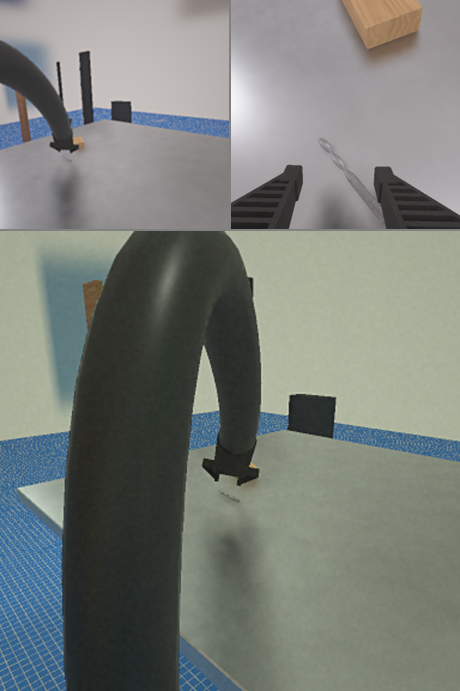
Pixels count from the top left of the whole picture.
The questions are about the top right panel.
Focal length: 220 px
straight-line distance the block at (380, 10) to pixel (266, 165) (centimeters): 17.0
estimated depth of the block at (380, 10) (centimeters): 20.6
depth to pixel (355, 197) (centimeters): 16.1
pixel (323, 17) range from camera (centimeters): 25.6
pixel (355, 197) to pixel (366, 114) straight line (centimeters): 6.8
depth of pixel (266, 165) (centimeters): 18.3
